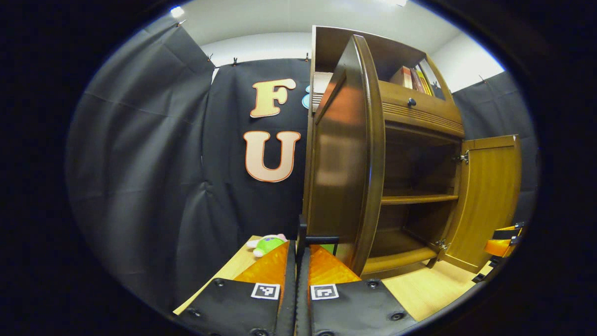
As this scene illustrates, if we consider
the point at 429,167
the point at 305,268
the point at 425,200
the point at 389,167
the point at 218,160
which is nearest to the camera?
the point at 305,268

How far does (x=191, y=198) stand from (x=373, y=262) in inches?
34.88

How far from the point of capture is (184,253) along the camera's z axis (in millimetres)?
554

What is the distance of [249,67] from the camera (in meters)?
0.88

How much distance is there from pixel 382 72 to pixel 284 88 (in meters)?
0.61

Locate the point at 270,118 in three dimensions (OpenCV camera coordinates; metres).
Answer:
(-0.163, -0.328, 0.868)

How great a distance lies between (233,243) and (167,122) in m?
0.88

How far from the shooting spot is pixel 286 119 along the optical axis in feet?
2.81

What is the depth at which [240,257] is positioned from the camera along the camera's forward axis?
574 millimetres

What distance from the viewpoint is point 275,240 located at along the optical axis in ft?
1.99

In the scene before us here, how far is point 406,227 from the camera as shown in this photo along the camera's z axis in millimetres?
649

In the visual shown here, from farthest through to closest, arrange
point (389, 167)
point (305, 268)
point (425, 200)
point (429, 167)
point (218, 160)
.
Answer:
point (218, 160), point (389, 167), point (429, 167), point (425, 200), point (305, 268)

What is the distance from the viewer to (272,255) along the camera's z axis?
0.10 m

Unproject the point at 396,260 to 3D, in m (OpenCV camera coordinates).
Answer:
(0.357, 0.382, 0.397)

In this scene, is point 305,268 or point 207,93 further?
point 207,93

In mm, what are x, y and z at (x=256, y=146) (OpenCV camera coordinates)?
(-238, -137, 876)

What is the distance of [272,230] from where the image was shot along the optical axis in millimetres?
920

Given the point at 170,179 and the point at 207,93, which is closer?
the point at 170,179

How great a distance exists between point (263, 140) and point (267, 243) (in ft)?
1.99

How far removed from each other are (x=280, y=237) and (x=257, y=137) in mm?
615

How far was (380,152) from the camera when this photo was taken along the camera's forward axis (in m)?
0.11

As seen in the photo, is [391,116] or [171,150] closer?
[391,116]

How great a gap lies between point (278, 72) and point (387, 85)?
784 mm
